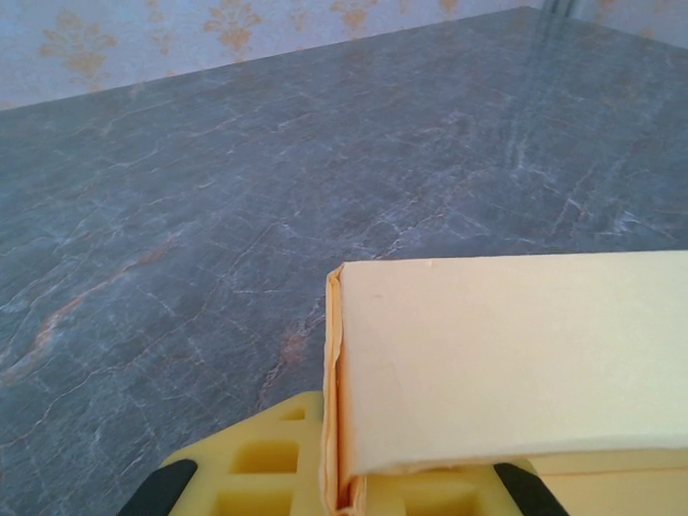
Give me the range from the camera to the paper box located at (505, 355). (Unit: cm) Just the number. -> 6.1
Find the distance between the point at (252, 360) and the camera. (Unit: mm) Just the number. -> 181
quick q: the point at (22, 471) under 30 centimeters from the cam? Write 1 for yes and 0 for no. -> 1
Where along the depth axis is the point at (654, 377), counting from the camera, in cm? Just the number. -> 5.8
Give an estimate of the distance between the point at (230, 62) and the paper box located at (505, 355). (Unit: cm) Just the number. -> 46.1
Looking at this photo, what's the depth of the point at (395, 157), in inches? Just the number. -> 11.8
